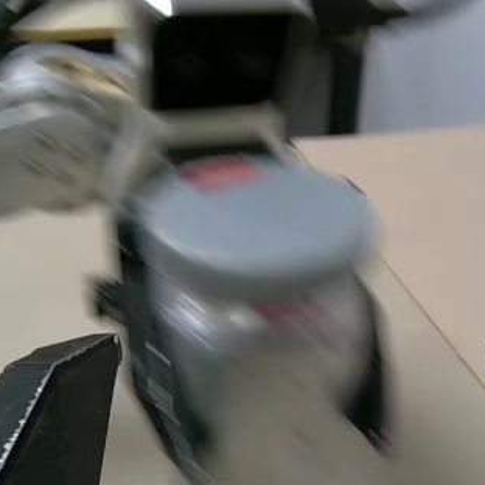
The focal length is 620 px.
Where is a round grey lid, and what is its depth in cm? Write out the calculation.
Pixel: (241, 227)
Edges: (143, 227), (372, 227)
Size in pixels = 372 - 143 = 229 px
Actual size ≈ 4.6 cm
Distance from the camera = focal length · actual size / size in pixels = 620 · 4.6 / 229 = 12.5 cm
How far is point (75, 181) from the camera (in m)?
0.236
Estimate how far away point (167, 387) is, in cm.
13.5
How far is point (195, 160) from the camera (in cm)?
18.8
